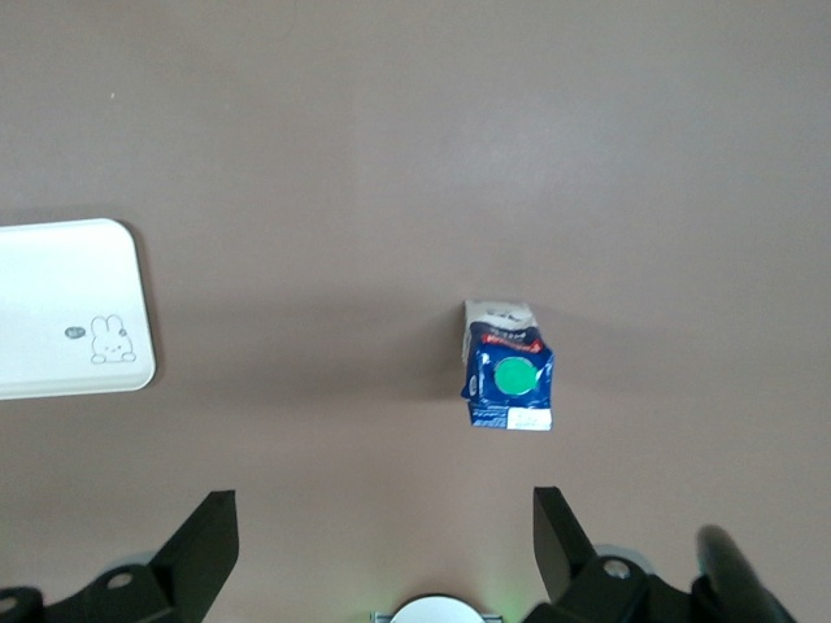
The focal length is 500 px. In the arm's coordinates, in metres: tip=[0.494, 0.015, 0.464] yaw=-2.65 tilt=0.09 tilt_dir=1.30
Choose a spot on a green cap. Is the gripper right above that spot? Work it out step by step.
Green cap: at (514, 375)
Where the gripper would land: (428, 294)
Gap right in the picture ≈ 0.080 m
Gap up in the picture ≈ -0.042 m
Picture right, in the arm's axes = (cos(yaw), sin(yaw)) = (cos(-2.65), sin(-2.65)) = (-0.882, -0.472)
Picture up, in the arm's axes = (-sin(yaw), cos(yaw)) = (0.472, -0.882)
Move = gap right × picture right + gap up × picture up = 0.080 × (-0.882, -0.472) + (-0.042) × (0.472, -0.882) = (-0.090, -0.001) m
Target = tip + move = (0.494, 0.015) + (-0.090, -0.001) = (0.404, 0.014) m
Distance to move = √((-0.090)² + (-0.001)²) = 0.090 m
Lined up (within 0.02 m)? 0.090 ≥ 0.02, so no
